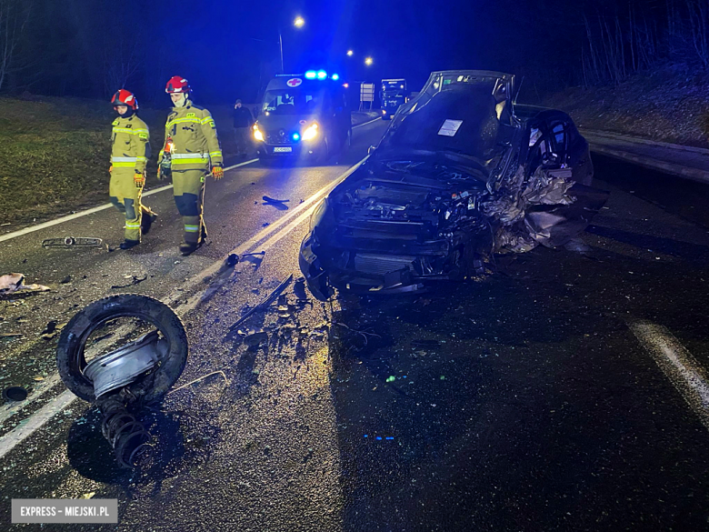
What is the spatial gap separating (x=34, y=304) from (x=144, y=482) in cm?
297

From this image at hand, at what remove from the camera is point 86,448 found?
2.98 metres

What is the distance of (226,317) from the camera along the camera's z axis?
457 centimetres

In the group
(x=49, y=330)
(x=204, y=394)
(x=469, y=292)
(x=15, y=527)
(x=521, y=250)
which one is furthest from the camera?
(x=521, y=250)

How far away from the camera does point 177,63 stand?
3444 cm

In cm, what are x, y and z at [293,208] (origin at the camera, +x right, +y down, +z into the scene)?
(-105, -98, 852)

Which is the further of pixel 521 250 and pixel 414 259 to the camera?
pixel 521 250

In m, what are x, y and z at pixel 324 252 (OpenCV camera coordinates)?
(-0.29, -0.13, 4.81)

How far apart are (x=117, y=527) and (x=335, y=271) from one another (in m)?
2.78

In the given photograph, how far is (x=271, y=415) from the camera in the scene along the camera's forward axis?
325 centimetres

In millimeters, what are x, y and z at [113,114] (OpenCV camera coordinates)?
(-10267, -6458, 21094)

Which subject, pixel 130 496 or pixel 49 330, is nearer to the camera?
pixel 130 496

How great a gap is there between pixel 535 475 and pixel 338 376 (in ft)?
4.95

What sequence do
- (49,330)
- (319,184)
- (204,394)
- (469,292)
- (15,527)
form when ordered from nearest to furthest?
(15,527)
(204,394)
(49,330)
(469,292)
(319,184)

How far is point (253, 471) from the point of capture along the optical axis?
2789mm

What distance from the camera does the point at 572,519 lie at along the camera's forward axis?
8.00ft

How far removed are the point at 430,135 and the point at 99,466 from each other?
5411 millimetres

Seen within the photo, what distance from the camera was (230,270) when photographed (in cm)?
575

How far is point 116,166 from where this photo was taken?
6.53 meters

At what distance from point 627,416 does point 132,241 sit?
19.5ft

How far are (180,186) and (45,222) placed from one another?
9.01 feet

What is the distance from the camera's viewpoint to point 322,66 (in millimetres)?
15383

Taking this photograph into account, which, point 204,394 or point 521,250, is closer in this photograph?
point 204,394
